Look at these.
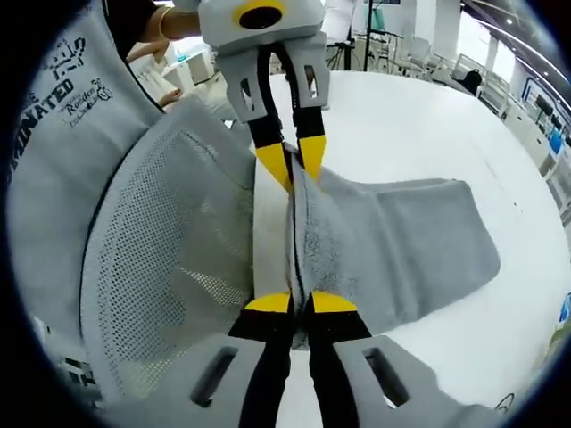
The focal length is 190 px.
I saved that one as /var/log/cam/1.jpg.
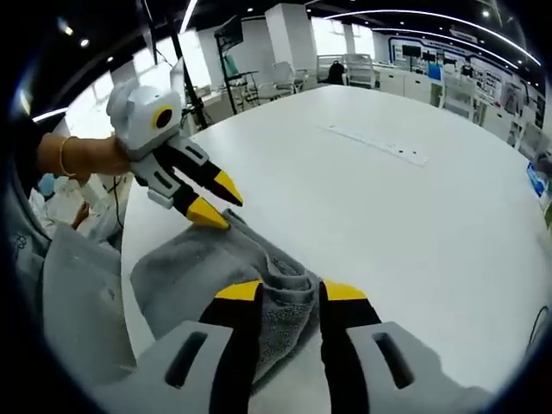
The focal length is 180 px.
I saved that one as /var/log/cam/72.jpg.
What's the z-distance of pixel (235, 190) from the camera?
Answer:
About 8.6 in.
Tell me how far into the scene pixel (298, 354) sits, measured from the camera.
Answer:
Close to 4.9 in.
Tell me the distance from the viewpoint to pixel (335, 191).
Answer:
Looks like 10.6 in.
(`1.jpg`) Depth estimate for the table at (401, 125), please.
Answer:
Roughly 14.2 in.
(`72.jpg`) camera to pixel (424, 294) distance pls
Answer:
Roughly 5.2 in from the viewpoint.
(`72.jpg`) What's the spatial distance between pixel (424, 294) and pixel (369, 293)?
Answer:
2.6 in or so.
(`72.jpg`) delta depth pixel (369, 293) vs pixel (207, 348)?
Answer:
Pixel (369, 293) sits 4.4 in further back.
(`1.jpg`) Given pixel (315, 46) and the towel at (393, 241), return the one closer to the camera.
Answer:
Going with pixel (315, 46).
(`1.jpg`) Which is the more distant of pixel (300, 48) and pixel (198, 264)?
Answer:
I think pixel (198, 264).
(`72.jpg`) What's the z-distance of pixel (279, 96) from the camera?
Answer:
Roughly 110.2 in from the viewpoint.
